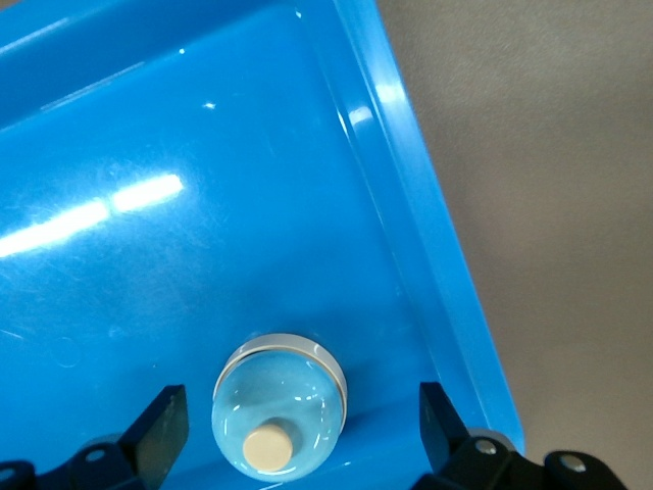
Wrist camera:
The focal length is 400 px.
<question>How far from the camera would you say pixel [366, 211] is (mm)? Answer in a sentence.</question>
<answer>Measured from the camera, pixel [366, 211] is 179mm away.</answer>
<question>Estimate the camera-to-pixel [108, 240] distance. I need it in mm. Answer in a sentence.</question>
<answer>The z-distance from the camera to pixel [108, 240] is 186mm.</answer>
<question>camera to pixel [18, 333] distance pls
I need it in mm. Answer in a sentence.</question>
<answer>Relative to the camera, pixel [18, 333] sits at a depth of 197mm.</answer>
